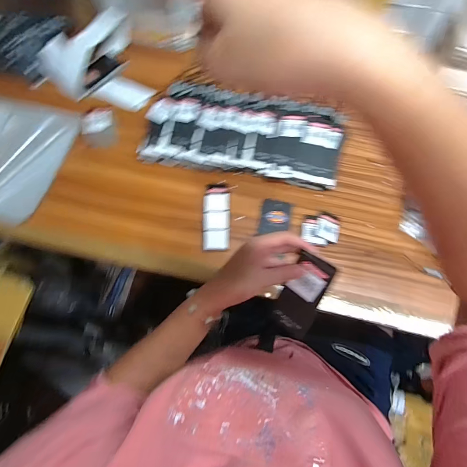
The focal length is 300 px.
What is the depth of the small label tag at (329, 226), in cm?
50.0
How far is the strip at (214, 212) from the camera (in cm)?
50.0
